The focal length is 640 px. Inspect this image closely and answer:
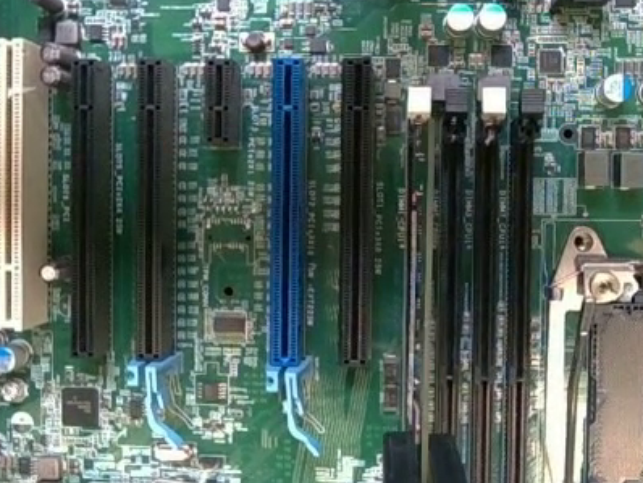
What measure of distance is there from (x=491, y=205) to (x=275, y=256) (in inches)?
2.61

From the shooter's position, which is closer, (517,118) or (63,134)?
(517,118)

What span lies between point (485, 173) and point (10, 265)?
0.468ft

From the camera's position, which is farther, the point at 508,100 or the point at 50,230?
the point at 50,230

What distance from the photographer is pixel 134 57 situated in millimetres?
200

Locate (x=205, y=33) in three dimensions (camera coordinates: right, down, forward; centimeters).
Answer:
(-3.6, -6.5, 19.7)

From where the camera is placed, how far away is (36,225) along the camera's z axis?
0.654 ft

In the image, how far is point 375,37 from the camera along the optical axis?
191mm

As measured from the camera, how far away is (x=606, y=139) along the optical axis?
0.602 ft

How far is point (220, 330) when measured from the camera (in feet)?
0.664

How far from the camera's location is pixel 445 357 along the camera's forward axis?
0.192m

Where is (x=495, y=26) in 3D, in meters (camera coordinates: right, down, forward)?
(0.050, -0.062, 0.177)

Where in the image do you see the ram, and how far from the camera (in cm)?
(428, 302), 19.1 cm

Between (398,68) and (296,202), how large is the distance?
0.051 meters

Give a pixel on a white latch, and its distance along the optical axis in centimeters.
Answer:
[419, 104], 17.2 centimeters

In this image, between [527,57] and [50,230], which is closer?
[527,57]

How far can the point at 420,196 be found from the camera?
0.623 feet

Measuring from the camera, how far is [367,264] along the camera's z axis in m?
0.191

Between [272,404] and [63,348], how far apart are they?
6.9 cm
